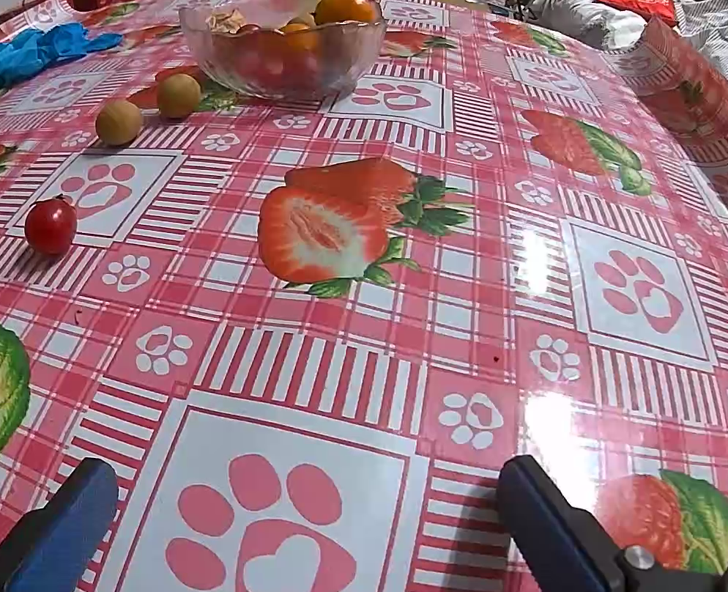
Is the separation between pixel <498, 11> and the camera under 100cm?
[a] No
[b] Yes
[b]
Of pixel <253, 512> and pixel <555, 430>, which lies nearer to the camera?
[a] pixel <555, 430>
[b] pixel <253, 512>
[b]
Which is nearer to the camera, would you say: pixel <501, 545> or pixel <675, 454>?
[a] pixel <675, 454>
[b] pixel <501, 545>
[b]
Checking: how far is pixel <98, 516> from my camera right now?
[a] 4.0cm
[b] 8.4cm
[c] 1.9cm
[b]
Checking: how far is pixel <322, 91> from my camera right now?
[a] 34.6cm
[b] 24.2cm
[b]
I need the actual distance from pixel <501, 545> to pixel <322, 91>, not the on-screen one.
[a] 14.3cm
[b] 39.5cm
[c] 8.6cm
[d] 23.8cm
[d]
